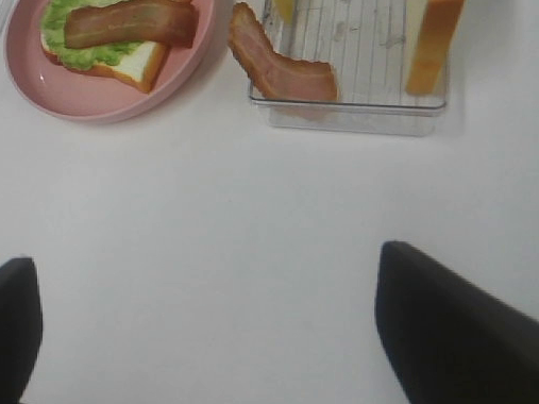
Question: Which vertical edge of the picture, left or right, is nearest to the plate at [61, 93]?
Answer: left

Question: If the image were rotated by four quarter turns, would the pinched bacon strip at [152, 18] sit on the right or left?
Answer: left

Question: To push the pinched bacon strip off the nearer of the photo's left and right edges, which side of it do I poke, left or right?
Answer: right

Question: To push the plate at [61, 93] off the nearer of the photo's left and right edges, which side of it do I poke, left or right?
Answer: right

